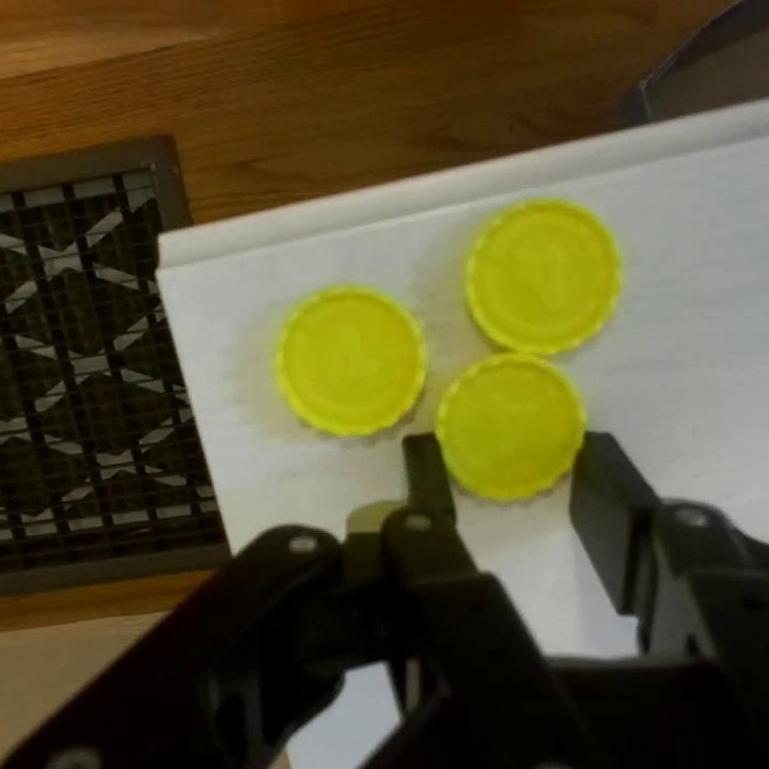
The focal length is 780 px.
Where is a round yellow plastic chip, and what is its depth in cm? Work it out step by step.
Pixel: (350, 345)
Edges: (350, 285), (350, 435)
Span in pixels = 435 - 285 = 150 px
Real span: about 3.2 cm
Depth = focal length * real span / span in pixels = 780 * 3.2 / 150 = 16.6 cm
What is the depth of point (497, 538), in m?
0.179
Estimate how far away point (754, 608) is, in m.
0.097
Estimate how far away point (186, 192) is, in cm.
78.4
